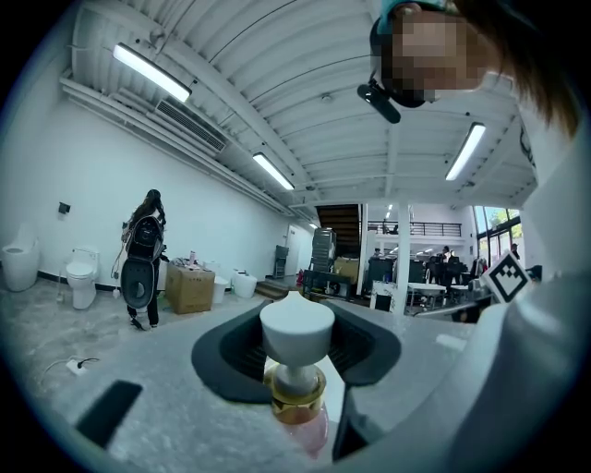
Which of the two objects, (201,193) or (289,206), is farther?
(289,206)

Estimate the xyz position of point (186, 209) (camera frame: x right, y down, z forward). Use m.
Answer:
(-2.076, -0.432, 2.224)

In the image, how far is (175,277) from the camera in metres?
1.644

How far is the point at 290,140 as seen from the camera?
2.069 m

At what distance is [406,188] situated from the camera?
2697mm

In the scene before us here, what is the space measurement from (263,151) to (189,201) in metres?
1.724

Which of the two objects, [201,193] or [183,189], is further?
[201,193]

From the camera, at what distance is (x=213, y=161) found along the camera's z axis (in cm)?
219.3

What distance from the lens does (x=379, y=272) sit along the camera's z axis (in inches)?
114.95

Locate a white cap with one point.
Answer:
[296,323]

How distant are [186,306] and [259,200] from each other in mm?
3023

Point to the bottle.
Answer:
(298, 406)

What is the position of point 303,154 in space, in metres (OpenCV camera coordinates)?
(0.151, -1.431, 2.369)

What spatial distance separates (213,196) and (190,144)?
1182 millimetres

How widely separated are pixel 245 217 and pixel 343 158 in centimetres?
273.2

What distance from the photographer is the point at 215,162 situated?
2.225 m

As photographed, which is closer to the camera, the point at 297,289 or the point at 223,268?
the point at 223,268

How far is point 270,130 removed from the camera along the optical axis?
1.807m

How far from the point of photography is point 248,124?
1714 millimetres
